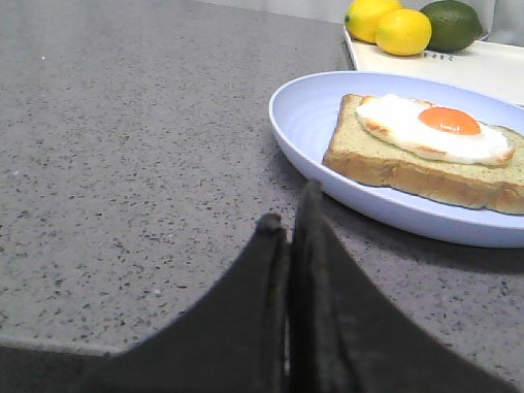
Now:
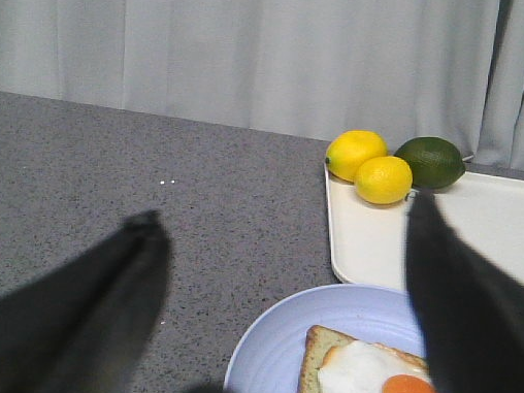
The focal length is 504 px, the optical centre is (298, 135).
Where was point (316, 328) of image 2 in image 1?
[349, 95]
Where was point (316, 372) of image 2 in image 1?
[354, 112]
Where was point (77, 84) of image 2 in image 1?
out of view
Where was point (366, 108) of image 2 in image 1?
out of view
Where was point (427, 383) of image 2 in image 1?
[462, 112]
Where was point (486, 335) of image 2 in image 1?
on the gripper
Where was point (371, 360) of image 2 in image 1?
[407, 103]
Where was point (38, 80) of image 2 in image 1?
out of view
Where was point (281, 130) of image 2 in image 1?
[297, 14]
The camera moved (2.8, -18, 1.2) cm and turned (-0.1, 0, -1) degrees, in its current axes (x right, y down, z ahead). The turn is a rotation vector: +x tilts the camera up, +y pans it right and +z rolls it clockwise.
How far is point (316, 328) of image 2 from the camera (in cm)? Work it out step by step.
Match in image 1: (349, 95)
Lens distortion: small
With the camera's turn undone = (349, 95) rotated by (0.1, 0, 1) degrees = (350, 95)
Parallax in y = 95 − 328 = -233 px
Pixels from centre = 95 − 135 = -40 px
Depth = (focal length × move down − pixels from centre × move ahead) / parallax = (504 × (-18) − (-40) × 1.2) / (-233) = (-9072 − (-48)) / (-233) = -9024 / (-233) = 38.7 cm
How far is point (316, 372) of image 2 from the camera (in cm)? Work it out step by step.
Match in image 1: (354, 112)
Lens distortion: small
With the camera's turn undone = (354, 112) rotated by (0.1, 0, 1) degrees = (354, 112)
Parallax in y = 112 − 372 = -260 px
Pixels from centre = 112 − 135 = -23 px
Depth = (focal length × move down − pixels from centre × move ahead) / parallax = (504 × (-18) − (-23) × 1.2) / (-260) = (-9072 − (-27.6)) / (-260) = -9044.4 / (-260) = 34.8 cm
